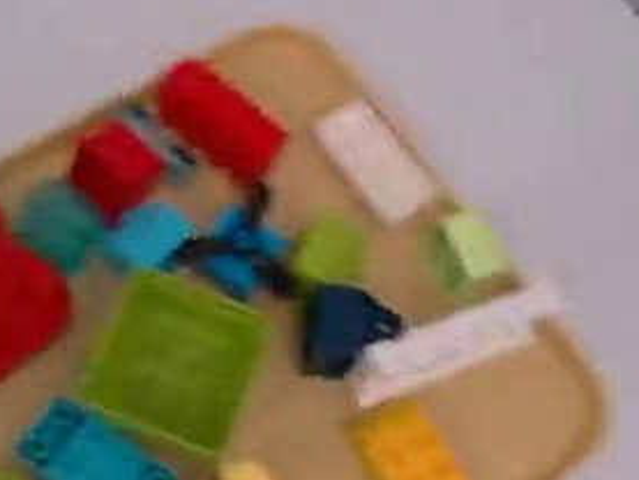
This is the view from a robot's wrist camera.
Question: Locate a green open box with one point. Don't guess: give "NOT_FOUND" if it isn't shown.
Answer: [176, 361]

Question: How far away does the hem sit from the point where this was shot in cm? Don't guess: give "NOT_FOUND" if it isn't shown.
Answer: NOT_FOUND

